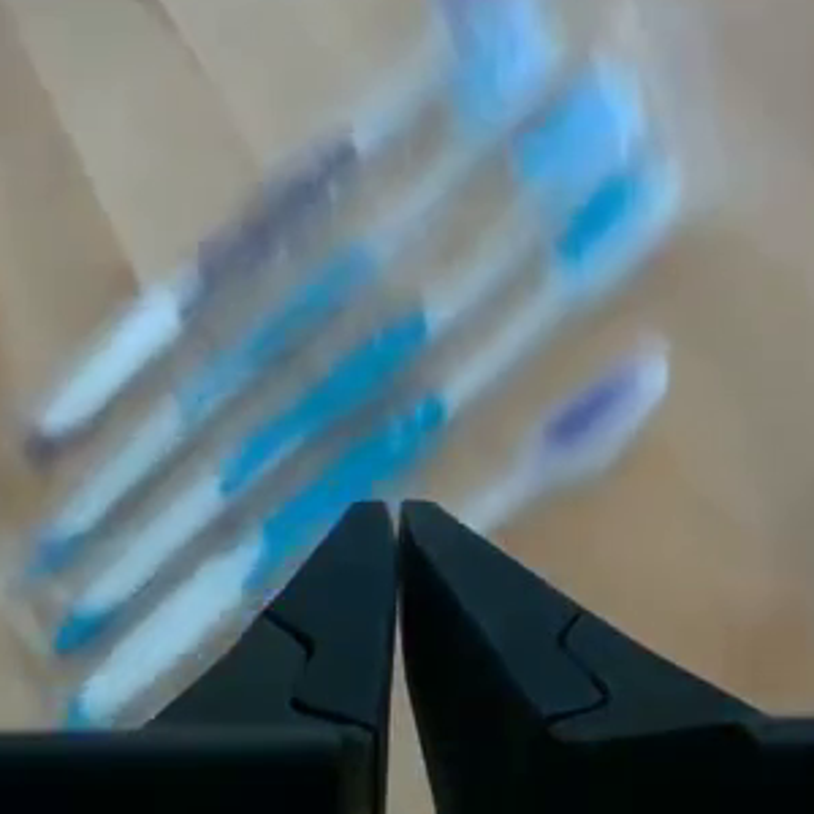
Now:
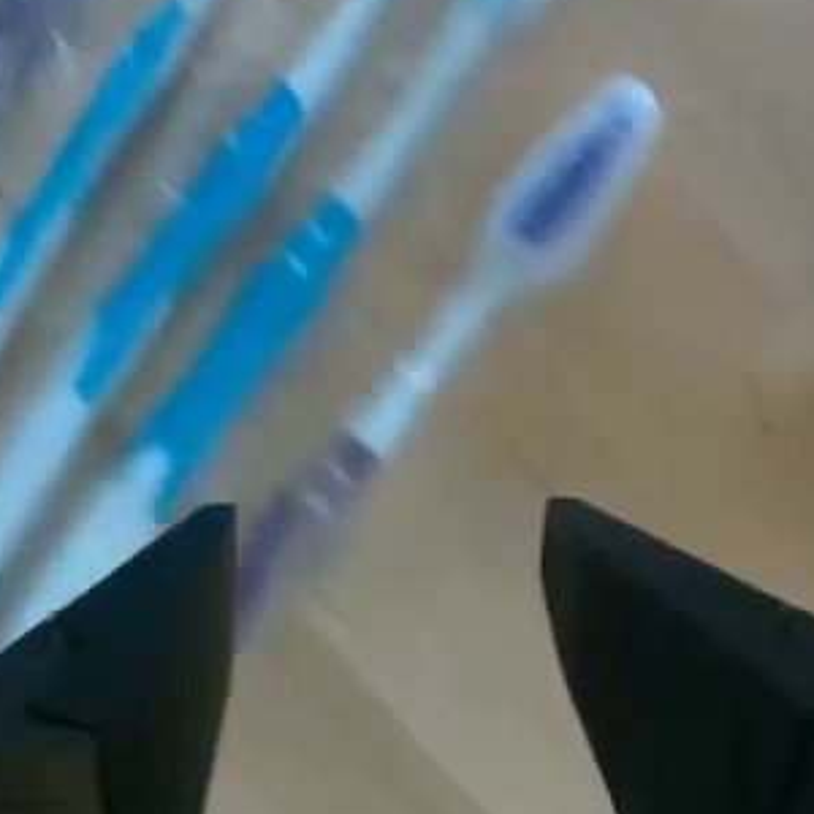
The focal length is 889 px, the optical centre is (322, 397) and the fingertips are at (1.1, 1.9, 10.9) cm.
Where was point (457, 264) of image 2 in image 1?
[509, 458]
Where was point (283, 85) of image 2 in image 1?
[420, 311]
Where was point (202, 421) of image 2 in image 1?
[300, 531]
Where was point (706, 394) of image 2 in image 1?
[680, 605]
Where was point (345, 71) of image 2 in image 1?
[466, 313]
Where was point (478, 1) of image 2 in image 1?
[561, 276]
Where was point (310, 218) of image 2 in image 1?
[414, 405]
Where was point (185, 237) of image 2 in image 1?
[326, 399]
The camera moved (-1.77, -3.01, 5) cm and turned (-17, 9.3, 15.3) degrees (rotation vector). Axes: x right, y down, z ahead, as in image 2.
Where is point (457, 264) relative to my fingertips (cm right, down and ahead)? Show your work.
In image 1: (509, 458)
Lens distortion: small
Without the rotation = (509, 458) rotated by (17, -9.3, -15.3) degrees = (340, 161)
Shift in x = 340 - 457 = -117 px
Pixels from centre = 340 - 322 = 18 px
Depth = (focal length * move right - pixels from centre * move ahead) / shift = (889 * (-1.77) - 18 * 5) / (-117) = (-1573.53 - 90) / (-117) = -1663.53 / (-117) = 14.2 cm
Right of the camera = (x - centre x) * depth / focal length = (457 - 322) * 14.2 / 889 = 2.2 cm
Down from the camera = (y - centre y) * depth / focal length = (264 - 397) * 14.2 / 889 = -2.1 cm
Offset = (right, down, depth) - fingertips = (2.2, -2.1, 14.2) - (1.1, 1.9, 10.9) = (1.1, -4.0, 3.3) cm
Is that point where the fingertips would close? no
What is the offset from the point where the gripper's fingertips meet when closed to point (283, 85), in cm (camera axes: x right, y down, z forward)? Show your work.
In image 1: (420, 311)
Lens distortion: small
Without the rotation = (420, 311) rotated by (17, -9.3, -15.3) degrees = (213, 26)
Shift in x = 213 - 283 = -70 px
Pixels from centre = 213 - 322 = -109 px
Depth = (focal length * move right - pixels from centre * move ahead) / shift = (889 * (-1.77) - (-109) * 5) / (-70) = (-1573.53 - (-545)) / (-70) = -1028.53 / (-70) = 14.7 cm
Right of the camera = (x - centre x) * depth / focal length = (283 - 322) * 14.7 / 889 = -0.6 cm
Down from the camera = (y - centre y) * depth / focal length = (85 - 397) * 14.7 / 889 = -5.2 cm
Offset = (right, down, depth) - fingertips = (-0.6, -5.2, 14.7) - (1.1, 1.9, 10.9) = (-1.7, -7.1, 3.8) cm
Is that point where the fingertips would close? no
